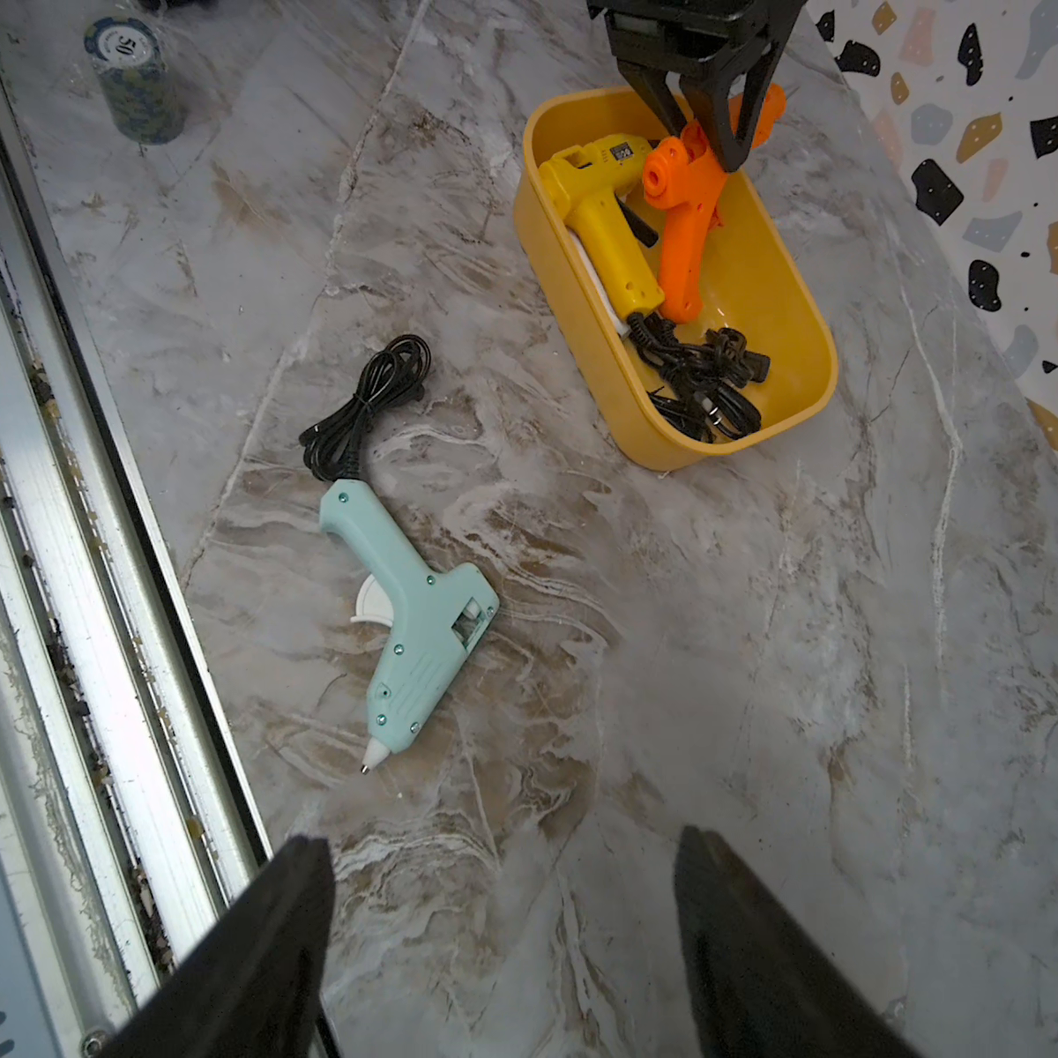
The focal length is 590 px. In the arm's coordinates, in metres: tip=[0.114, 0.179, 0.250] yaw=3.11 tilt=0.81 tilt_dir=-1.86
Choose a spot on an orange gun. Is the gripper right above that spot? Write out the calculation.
Orange gun: at (687, 178)
Where the gripper would land: (390, 770)
Offset right in the picture: about 0.138 m
Offset up in the picture: about 0.301 m
Picture right, in the arm's axes = (cos(yaw), sin(yaw)) = (cos(3.11), sin(3.11)) = (-1.000, 0.032)
Picture up, in the arm's axes = (-sin(yaw), cos(yaw)) = (-0.032, -1.000)
Move = offset right * picture right + offset up * picture up = 0.138 * (-1.000, 0.032) + 0.301 * (-0.032, -1.000) = (-0.148, -0.297) m
New position = tip + move = (0.114, 0.179) + (-0.148, -0.297) = (-0.034, -0.118) m
Distance to move = sqrt((-0.148)^2 + (-0.297)^2) = 0.332 m
Lined up (within 0.02 m)? 0.332 >= 0.02, so no
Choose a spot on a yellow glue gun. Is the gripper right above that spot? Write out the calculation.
Yellow glue gun: at (586, 174)
Where the gripper would land: (390, 770)
Offset right in the picture: about 0.093 m
Offset up in the picture: about 0.331 m
Picture right, in the arm's axes = (cos(yaw), sin(yaw)) = (cos(3.11), sin(3.11)) = (-1.000, 0.032)
Picture up, in the arm's axes = (-sin(yaw), cos(yaw)) = (-0.032, -1.000)
Move = offset right * picture right + offset up * picture up = 0.093 * (-1.000, 0.032) + 0.331 * (-0.032, -1.000) = (-0.104, -0.328) m
New position = tip + move = (0.114, 0.179) + (-0.104, -0.328) = (0.010, -0.149) m
Distance to move = sqrt((-0.104)^2 + (-0.328)^2) = 0.344 m
Lined up (within 0.02 m)? 0.344 >= 0.02, so no
